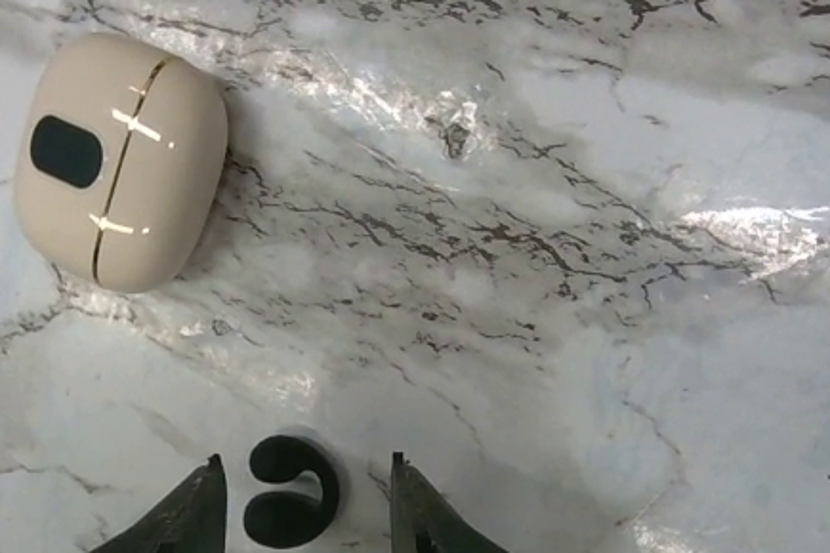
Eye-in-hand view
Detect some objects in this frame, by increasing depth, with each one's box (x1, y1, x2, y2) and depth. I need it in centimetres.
beige earbud case: [13, 34, 227, 292]; 15.6 cm
black ear cuff: [244, 435, 340, 549]; 18.6 cm

